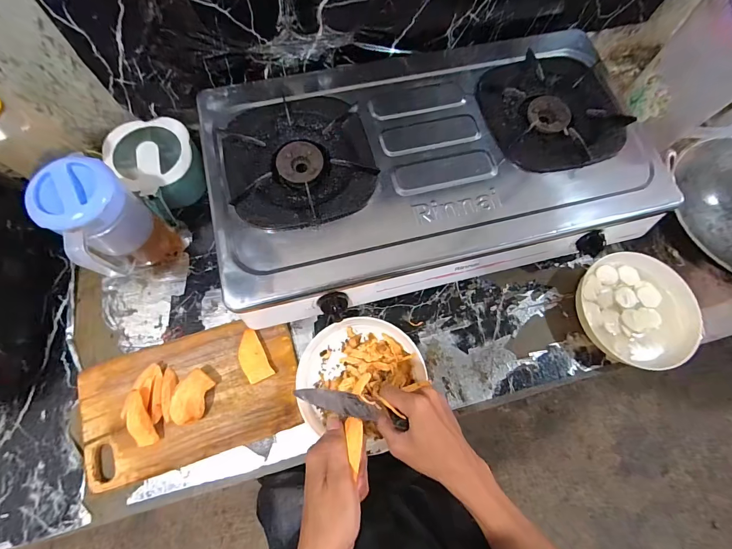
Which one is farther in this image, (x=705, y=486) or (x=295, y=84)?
(x=705, y=486)

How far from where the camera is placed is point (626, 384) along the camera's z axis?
1.259 meters

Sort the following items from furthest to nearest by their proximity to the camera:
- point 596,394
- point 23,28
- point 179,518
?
point 596,394
point 179,518
point 23,28

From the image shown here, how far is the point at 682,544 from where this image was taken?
1168 millimetres

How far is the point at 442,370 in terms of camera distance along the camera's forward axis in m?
0.555

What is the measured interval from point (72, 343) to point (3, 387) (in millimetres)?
94

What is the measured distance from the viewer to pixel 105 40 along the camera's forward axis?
46.8 cm

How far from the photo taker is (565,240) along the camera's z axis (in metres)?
0.551

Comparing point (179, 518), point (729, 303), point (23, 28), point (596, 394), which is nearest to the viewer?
point (23, 28)

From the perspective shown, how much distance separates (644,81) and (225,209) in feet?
2.371

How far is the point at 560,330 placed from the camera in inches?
22.61

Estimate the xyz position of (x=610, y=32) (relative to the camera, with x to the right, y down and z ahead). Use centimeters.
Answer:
(46.9, -46.4, 66.5)

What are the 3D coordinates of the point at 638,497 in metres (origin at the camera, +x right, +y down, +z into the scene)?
(0.942, 0.772, 1.197)

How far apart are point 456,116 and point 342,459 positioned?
1.686 feet

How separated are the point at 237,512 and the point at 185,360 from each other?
2.935 ft

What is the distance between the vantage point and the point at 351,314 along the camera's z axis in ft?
1.877

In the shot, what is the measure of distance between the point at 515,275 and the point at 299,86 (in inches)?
20.06

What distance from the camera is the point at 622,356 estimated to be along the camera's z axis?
55.2 cm

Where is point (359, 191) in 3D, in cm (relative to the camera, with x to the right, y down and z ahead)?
(-1.0, -12.1, 50.5)

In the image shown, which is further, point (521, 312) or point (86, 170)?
point (521, 312)

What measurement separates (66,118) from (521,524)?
83.4 cm

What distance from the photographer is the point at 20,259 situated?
52.7cm
